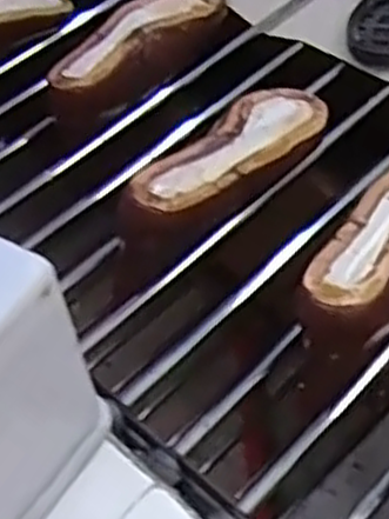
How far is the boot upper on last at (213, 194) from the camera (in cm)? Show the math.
Endpoints: (114, 275), (325, 102)
Real span ≈ 23.3 cm
Span in the image = √((325 − 114)² + (275 − 102)²) = 273 px
Focal length ≈ 890 px
Distance = focal length × real span / span in the image = 890 × 23.3 / 273 = 76.0 cm
